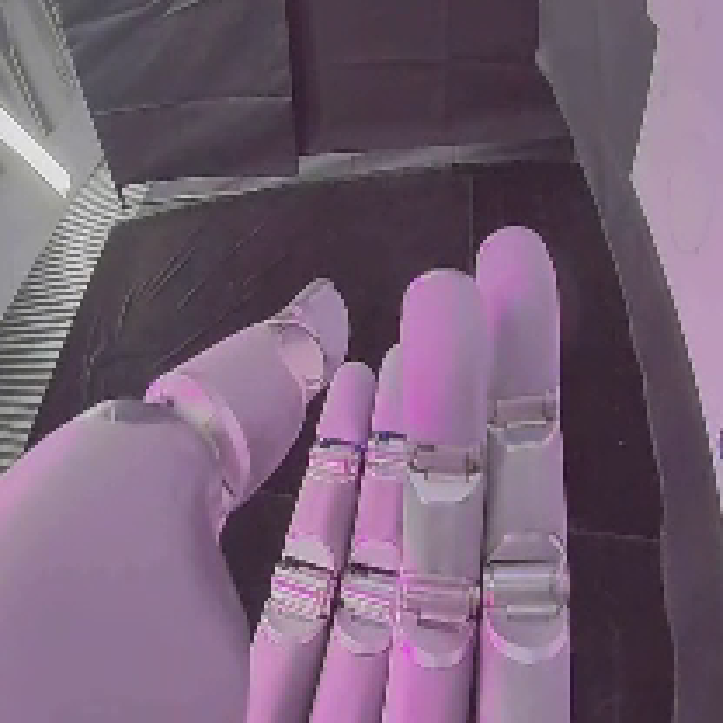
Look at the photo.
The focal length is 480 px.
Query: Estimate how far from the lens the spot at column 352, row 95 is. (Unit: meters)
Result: Around 1.226 m
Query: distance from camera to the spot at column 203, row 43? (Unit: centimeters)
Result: Around 113.5 cm
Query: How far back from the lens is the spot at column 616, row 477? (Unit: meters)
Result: Around 0.771 m
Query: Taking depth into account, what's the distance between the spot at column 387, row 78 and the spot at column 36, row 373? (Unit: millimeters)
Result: Around 1132 mm
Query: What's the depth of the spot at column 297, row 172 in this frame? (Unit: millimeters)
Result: Around 1348 mm
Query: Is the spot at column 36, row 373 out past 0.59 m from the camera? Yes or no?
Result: Yes
